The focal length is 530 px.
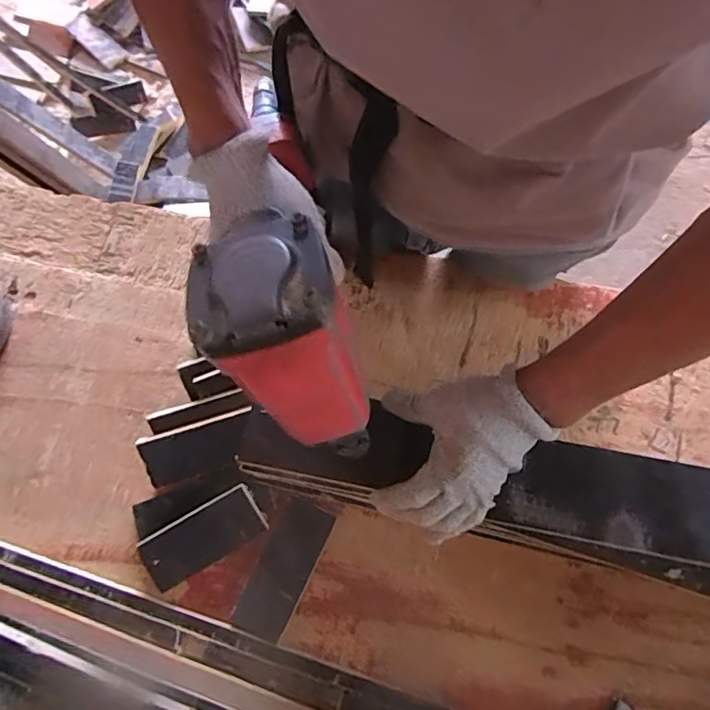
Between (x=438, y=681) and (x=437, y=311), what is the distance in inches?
16.79

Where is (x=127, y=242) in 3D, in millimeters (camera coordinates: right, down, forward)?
(-325, -161, 762)

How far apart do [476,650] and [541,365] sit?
356 mm

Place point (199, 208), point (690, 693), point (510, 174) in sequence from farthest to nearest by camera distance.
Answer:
point (199, 208) > point (690, 693) > point (510, 174)

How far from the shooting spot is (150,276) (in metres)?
0.740

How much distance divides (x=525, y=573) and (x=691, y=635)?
180 millimetres

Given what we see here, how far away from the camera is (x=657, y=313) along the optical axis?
1.097 feet

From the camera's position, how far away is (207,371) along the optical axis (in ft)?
2.081

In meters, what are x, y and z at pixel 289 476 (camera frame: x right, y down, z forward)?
(-0.061, 0.113, 0.496)

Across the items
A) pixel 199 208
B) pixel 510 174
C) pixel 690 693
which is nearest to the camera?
pixel 510 174

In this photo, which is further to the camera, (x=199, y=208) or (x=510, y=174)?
(x=199, y=208)

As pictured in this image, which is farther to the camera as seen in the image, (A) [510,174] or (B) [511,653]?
(B) [511,653]

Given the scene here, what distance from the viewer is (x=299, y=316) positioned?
0.254 meters

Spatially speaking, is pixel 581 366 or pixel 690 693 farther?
pixel 690 693

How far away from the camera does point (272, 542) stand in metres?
0.604

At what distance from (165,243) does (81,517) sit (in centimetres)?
37.6

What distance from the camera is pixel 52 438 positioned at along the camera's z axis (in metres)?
0.672

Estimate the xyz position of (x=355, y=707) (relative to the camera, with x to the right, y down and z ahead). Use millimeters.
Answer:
(0, 364, 551)

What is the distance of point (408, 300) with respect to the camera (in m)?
0.705

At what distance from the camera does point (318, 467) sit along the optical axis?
504 millimetres

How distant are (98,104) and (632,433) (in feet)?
5.548

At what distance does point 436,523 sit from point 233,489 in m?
0.270

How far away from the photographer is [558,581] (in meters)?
0.592
